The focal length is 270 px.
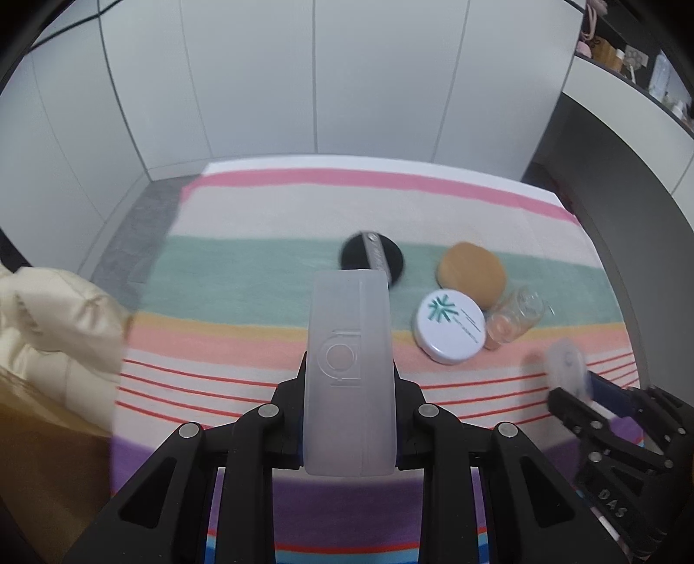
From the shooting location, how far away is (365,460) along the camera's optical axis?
67 mm

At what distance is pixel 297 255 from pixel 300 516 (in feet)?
0.66

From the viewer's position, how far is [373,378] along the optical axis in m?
0.08

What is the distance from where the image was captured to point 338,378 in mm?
78

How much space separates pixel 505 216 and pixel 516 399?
0.21 meters

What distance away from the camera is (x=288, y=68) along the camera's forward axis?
2.098 ft

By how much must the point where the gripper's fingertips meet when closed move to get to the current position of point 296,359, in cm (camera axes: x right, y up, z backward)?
(-3.3, -1.1, -4.9)

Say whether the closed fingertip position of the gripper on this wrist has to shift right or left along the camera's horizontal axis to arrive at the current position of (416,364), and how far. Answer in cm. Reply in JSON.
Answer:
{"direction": "right", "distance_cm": 5.1}

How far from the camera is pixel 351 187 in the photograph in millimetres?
274

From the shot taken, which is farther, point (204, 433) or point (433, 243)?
point (433, 243)

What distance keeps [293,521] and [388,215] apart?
271 mm

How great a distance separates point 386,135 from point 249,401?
996mm

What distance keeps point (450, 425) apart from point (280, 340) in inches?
5.57

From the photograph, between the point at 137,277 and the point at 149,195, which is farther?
the point at 149,195

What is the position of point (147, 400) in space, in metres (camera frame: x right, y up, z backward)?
(-0.151, -0.081, -0.150)

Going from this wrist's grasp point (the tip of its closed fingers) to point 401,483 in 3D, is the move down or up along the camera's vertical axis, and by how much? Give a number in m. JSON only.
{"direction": "down", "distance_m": 0.088}

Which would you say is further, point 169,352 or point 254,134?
point 254,134

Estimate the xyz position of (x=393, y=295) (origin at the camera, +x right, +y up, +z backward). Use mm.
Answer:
(38, -1, -209)

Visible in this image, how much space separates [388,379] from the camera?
3.06 inches

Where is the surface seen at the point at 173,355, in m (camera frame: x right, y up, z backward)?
(-0.132, -0.047, -0.171)

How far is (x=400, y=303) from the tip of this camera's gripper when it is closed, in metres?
0.09

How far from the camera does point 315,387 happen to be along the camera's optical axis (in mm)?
77

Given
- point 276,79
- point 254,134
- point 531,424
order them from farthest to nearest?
point 254,134 > point 276,79 > point 531,424

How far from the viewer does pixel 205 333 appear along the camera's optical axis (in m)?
0.18

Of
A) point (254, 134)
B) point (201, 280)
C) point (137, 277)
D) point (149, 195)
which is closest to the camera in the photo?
point (201, 280)

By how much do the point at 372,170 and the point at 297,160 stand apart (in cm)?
9.5

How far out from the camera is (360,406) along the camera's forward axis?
74mm
